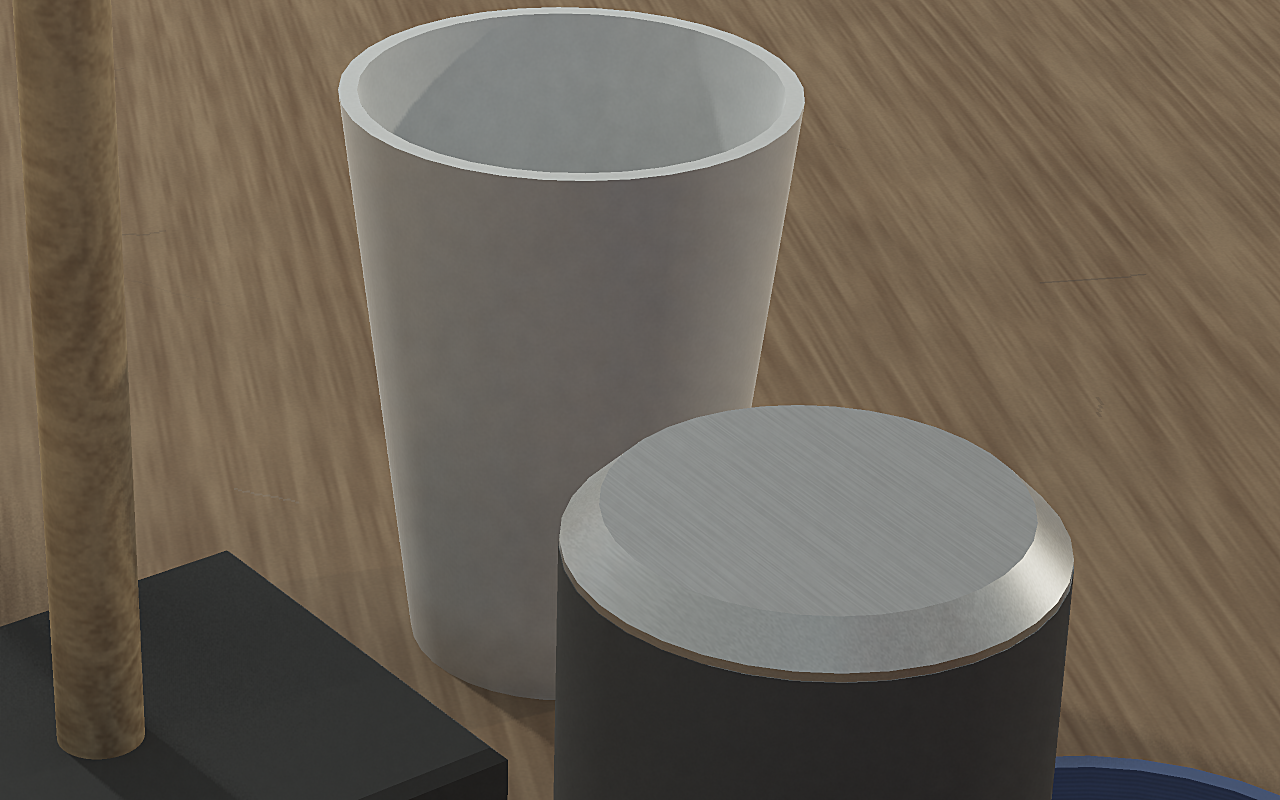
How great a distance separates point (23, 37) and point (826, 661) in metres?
0.189

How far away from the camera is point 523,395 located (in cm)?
53.1

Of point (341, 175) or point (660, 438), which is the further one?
point (341, 175)

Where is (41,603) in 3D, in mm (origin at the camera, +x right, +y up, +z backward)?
(-104, -35, -588)

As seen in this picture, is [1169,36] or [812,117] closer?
[812,117]

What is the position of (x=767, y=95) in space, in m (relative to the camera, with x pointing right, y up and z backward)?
(0.021, 0.050, -0.555)

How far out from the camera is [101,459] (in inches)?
19.48

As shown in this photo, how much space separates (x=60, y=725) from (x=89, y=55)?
11.1 cm

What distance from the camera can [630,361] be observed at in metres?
0.529

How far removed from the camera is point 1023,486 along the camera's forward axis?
0.352 metres

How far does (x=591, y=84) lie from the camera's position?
0.577 meters

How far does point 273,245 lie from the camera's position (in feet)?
2.375

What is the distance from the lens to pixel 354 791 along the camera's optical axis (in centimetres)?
51.1

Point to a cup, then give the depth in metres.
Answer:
(552,283), 0.519 metres

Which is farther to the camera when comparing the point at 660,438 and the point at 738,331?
the point at 738,331

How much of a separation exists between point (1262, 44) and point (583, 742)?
1.779 ft

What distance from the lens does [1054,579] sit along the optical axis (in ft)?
1.118

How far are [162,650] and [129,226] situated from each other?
0.203m
